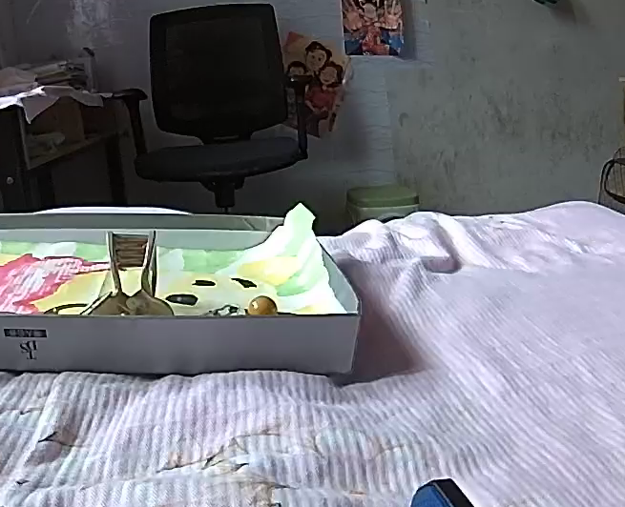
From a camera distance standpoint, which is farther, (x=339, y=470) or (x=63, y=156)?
(x=63, y=156)

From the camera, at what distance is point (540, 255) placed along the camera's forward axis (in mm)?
566

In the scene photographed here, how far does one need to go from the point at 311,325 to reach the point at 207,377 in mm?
62

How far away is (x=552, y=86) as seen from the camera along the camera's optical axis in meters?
2.354

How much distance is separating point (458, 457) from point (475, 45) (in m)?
2.339

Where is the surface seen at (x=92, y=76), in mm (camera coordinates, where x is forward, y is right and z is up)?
(2058, -804, 696)

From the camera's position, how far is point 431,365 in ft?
1.124

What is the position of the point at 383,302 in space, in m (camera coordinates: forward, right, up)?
(0.444, 0.054, -0.036)

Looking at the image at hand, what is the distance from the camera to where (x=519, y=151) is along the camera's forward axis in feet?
7.905

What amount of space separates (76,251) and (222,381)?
0.885 feet

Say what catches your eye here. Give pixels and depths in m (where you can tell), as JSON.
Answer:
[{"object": "shallow white box", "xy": [72, 342], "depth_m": 0.285}, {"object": "small amber bead", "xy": [263, 304]}]

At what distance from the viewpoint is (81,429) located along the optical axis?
0.241 meters

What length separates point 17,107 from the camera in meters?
1.012

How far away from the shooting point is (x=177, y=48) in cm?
193.1

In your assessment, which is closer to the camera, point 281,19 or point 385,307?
point 385,307

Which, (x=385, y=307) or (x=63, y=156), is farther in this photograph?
(x=63, y=156)

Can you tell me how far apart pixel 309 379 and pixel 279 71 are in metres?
1.790

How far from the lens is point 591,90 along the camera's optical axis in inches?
93.43
